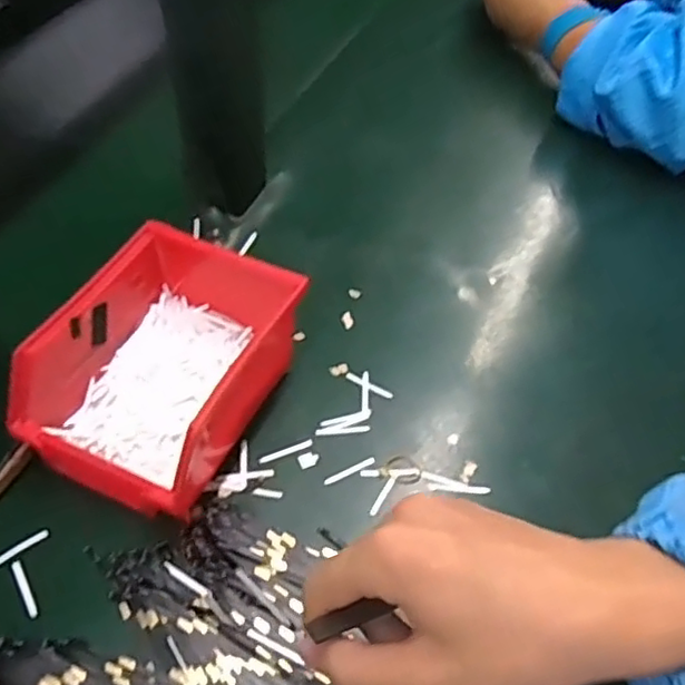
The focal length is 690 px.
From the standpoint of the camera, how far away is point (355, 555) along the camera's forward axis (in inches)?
9.16

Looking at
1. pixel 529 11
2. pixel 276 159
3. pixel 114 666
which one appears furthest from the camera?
pixel 529 11

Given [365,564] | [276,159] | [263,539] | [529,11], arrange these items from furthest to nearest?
1. [529,11]
2. [276,159]
3. [263,539]
4. [365,564]

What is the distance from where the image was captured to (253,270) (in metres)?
0.401

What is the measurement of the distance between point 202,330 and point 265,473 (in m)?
0.097

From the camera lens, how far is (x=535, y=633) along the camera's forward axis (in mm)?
214

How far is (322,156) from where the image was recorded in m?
0.586

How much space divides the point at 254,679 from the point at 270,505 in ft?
0.300

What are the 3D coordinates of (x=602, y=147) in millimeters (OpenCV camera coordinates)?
(225, -168, 618)

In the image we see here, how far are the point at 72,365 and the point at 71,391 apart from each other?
0.015m

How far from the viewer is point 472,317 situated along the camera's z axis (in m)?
0.473

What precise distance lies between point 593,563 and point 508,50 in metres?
0.659

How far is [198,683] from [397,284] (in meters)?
0.292

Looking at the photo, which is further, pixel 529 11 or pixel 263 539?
pixel 529 11

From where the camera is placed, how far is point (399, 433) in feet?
1.338

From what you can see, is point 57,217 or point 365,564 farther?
point 57,217

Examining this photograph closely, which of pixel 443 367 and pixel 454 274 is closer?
pixel 443 367

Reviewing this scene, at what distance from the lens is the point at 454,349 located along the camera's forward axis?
0.449 m

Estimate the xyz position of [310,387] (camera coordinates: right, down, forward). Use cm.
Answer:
(-2.0, 2.8, 43.0)

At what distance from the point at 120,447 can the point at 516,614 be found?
23.8 centimetres

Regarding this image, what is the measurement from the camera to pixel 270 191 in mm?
553

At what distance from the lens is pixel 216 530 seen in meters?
0.360

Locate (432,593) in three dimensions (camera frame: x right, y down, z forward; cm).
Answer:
(2.9, 8.2, 22.0)
